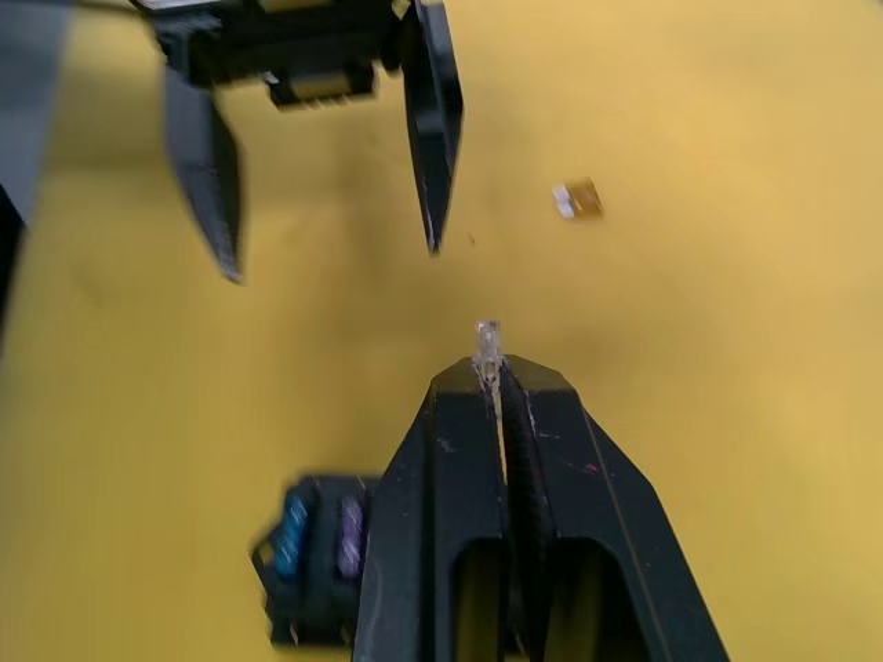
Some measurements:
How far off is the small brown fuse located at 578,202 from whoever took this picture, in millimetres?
252
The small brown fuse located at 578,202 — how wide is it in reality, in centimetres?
2.1
